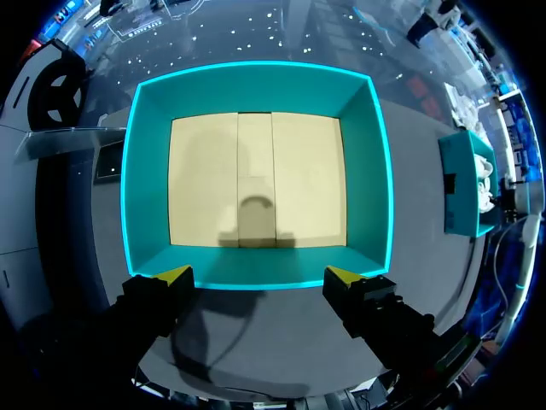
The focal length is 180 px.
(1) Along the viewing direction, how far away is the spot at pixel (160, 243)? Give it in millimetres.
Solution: Around 288 mm
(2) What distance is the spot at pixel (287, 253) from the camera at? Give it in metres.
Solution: Around 0.301 m
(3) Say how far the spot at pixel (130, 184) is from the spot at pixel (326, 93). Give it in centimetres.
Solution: Around 34.2 cm
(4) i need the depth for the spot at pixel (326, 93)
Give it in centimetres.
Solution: Around 25.5 cm
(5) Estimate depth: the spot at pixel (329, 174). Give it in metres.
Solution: Around 0.336 m
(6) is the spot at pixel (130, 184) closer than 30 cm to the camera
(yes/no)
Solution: Yes
